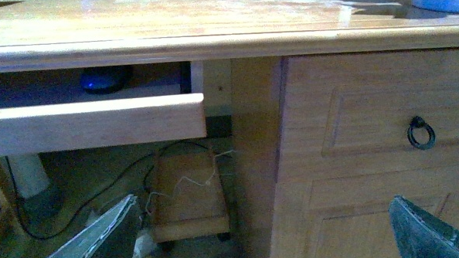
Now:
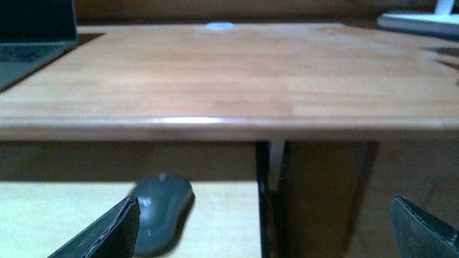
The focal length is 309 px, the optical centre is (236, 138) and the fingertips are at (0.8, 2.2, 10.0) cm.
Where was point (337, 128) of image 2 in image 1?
[243, 41]
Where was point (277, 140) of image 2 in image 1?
[195, 61]
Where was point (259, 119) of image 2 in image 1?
[172, 37]
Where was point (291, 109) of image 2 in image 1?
[203, 31]
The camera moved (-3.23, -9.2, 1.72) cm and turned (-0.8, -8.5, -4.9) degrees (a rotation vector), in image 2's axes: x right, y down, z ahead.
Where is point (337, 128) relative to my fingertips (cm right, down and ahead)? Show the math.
Same point in image 1: (243, 41)
Lens distortion: small
Without the rotation = (243, 41) rotated by (0.8, 8.5, 4.9) degrees = (298, 38)
Shift in y = 38 − 128 = -90 px
Pixels from centre = 38 − 138 = -100 px
Depth = (focal length × move down − pixels from centre × move ahead) ÷ shift = (309 × (-9.2) − (-100) × 1.72) ÷ (-90) = (-2842.8 − (-172)) ÷ (-90) = -2670.8 ÷ (-90) = 29.7 cm
Right of the camera = (x − centre x) × depth ÷ focal length = (337 − 236) × 29.7 ÷ 309 = 9.7 cm
Down from the camera = (y − centre y) × depth ÷ focal length = (128 − 138) × 29.7 ÷ 309 = -1.0 cm
From the fingertips = (right, down, depth) − fingertips = (9.7, -1.0, 29.7) − (0.8, 2.2, 10.0) = (8.9, -3.2, 19.7) cm
Between the fingers? no
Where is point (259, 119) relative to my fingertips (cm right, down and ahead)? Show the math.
Same point in image 1: (172, 37)
Lens distortion: small
Without the rotation = (172, 37) rotated by (0.8, 8.5, 4.9) degrees = (227, 31)
Shift in y = 31 − 119 = -88 px
Pixels from centre = 31 − 138 = -107 px
Depth = (focal length × move down − pixels from centre × move ahead) ÷ shift = (309 × (-9.2) − (-107) × 1.72) ÷ (-88) = (-2842.8 − (-184.04)) ÷ (-88) = -2658.76 ÷ (-88) = 30.2 cm
Right of the camera = (x − centre x) × depth ÷ focal length = (259 − 236) × 30.2 ÷ 309 = 2.2 cm
Down from the camera = (y − centre y) × depth ÷ focal length = (119 − 138) × 30.2 ÷ 309 = -1.9 cm
From the fingertips = (right, down, depth) − fingertips = (2.2, -1.9, 30.2) − (0.8, 2.2, 10.0) = (1.4, -4.1, 20.2) cm
Between the fingers? no
